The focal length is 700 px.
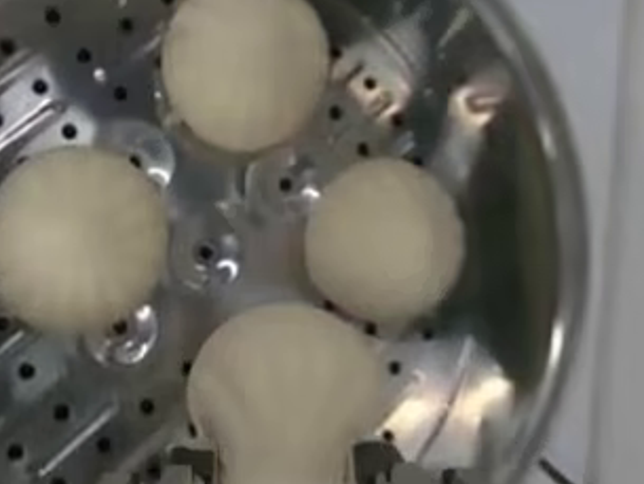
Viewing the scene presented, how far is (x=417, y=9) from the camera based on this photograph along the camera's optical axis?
320 mm

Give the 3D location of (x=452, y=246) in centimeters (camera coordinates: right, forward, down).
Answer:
(5.4, 30.2, 0.2)

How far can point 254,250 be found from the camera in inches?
12.62

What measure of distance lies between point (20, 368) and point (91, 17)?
159mm

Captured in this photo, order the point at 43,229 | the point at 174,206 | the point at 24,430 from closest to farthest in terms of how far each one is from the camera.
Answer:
the point at 43,229, the point at 24,430, the point at 174,206

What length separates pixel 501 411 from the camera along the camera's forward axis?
0.956 ft

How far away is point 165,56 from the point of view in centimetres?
29.1

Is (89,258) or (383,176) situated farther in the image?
(383,176)

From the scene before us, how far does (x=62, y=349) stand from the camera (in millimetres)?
284

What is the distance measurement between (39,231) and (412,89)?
0.19m

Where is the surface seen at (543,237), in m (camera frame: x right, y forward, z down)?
(0.090, 0.299, -0.001)

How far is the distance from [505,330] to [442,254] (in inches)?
1.75

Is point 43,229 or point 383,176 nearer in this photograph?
point 43,229

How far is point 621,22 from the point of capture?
1.920 ft

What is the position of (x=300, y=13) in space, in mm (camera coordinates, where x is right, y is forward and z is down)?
(-10, 296, -93)

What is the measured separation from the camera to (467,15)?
306 mm

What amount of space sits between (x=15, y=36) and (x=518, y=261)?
0.779 feet

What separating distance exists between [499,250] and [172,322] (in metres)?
0.15

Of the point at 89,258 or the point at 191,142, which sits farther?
the point at 191,142

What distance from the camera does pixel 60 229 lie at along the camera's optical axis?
0.804 ft

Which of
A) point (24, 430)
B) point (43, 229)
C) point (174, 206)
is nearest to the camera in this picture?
point (43, 229)

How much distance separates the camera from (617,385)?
53.7 cm

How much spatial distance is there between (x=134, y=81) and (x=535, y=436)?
22.7 cm
